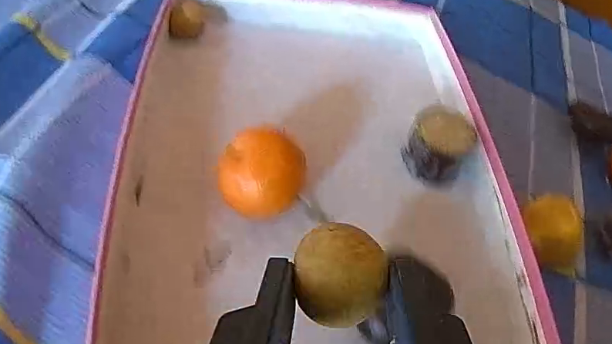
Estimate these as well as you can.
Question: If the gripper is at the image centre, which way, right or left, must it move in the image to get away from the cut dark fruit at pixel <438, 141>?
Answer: left

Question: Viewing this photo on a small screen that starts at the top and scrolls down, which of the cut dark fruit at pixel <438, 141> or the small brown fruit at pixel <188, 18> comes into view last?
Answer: the cut dark fruit

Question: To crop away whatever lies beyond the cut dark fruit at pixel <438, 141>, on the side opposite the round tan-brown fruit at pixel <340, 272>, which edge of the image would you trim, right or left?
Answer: right

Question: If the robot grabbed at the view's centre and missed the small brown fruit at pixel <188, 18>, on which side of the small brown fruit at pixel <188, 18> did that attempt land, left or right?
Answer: right

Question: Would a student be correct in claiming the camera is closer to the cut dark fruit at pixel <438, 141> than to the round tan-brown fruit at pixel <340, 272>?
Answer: no

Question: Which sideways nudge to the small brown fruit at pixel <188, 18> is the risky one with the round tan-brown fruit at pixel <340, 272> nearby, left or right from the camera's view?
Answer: right

